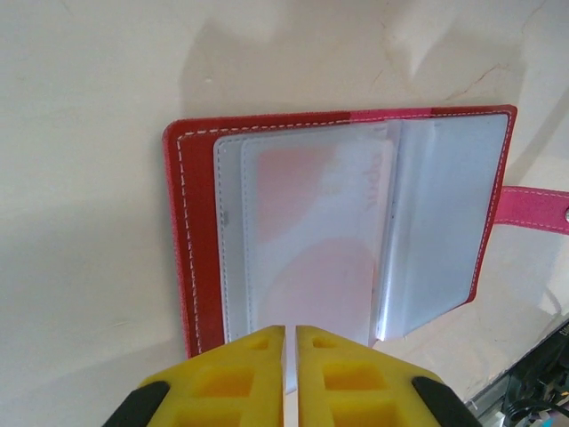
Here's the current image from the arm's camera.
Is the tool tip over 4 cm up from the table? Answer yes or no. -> no
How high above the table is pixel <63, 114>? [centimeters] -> approximately 0.0 cm
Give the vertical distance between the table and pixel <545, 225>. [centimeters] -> approximately 2.3 cm
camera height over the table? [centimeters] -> approximately 8.9 cm
